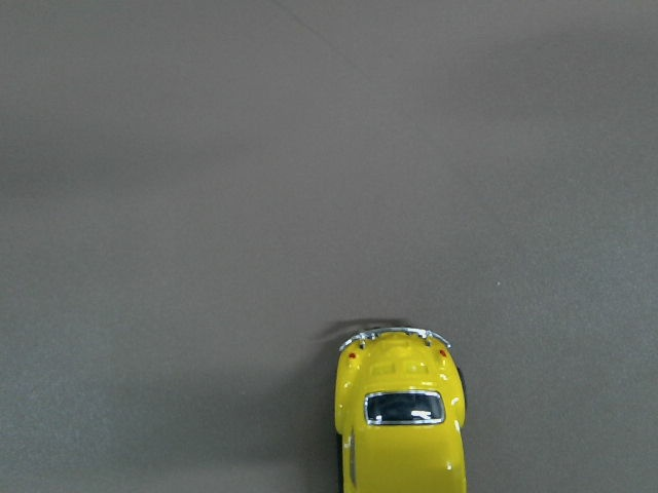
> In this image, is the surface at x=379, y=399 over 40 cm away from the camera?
No
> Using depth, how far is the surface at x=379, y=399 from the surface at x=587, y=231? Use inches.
4.2 in
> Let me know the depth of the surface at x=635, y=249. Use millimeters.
188 mm
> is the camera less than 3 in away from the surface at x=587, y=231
No
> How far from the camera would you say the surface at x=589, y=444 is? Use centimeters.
18.7 cm
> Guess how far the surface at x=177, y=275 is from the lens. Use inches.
7.7 in
